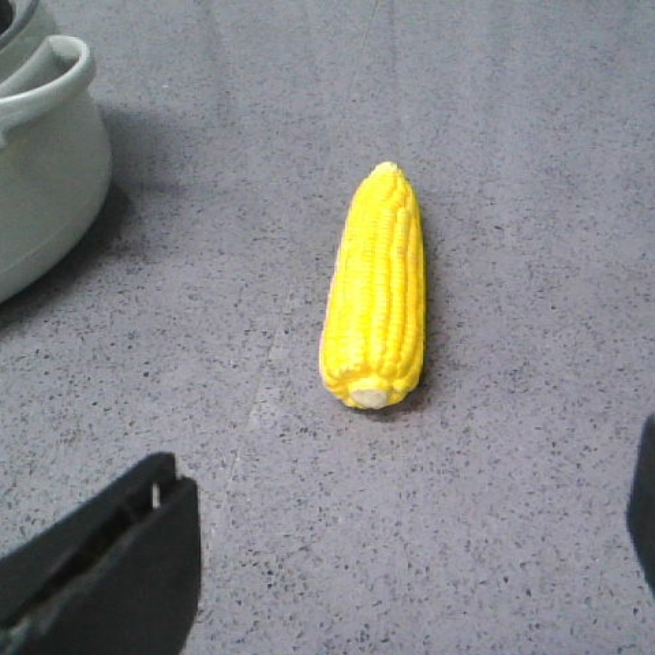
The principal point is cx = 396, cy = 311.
Input: how far away is the corn from the gripper's fingertips in x, y and z? use inches and camera axes x right, y down, z forward, measuring from the fingertips.
Output: (-0.6, -0.7, 7.7)
